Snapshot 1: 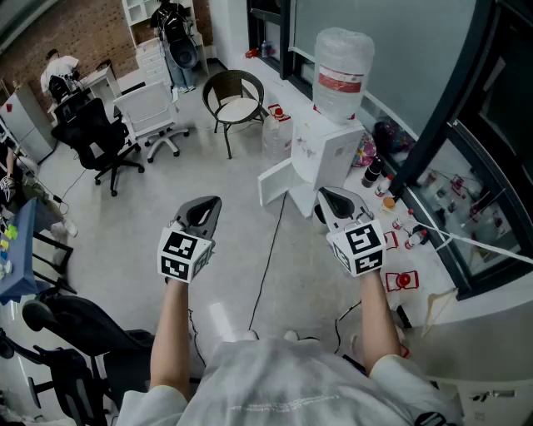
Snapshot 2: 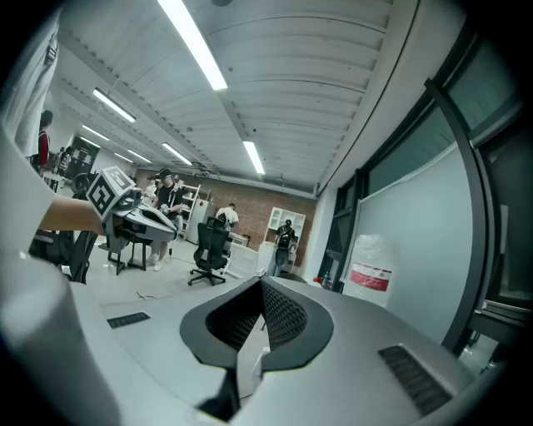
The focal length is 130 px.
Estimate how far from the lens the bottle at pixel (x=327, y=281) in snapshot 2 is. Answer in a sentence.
The bottle at pixel (x=327, y=281) in snapshot 2 sits 2.18 metres from the camera.
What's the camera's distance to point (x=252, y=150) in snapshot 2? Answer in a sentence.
The camera is separated from point (x=252, y=150) in snapshot 2 by 2.24 metres.
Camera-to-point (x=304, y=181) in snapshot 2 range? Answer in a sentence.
Point (x=304, y=181) in snapshot 2 is at a depth of 3.64 metres.
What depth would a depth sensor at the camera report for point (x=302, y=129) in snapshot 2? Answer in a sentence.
In camera coordinates, point (x=302, y=129) in snapshot 2 has a depth of 1.80 metres.
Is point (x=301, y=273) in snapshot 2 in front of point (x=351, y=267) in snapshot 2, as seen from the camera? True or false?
false
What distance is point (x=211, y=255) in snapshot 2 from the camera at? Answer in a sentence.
From the lens, point (x=211, y=255) in snapshot 2 is about 1.82 metres away.
